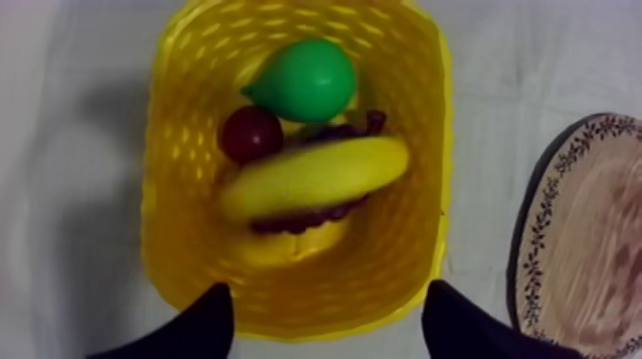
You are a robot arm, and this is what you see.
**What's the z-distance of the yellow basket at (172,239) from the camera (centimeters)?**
approx. 23.6 cm

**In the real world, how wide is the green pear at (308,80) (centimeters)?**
approx. 7.2 cm

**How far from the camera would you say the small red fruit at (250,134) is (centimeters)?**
approx. 28.0 cm

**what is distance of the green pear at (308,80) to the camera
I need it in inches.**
approx. 10.5 in

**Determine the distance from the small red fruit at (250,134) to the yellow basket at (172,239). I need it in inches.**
approx. 3.9 in

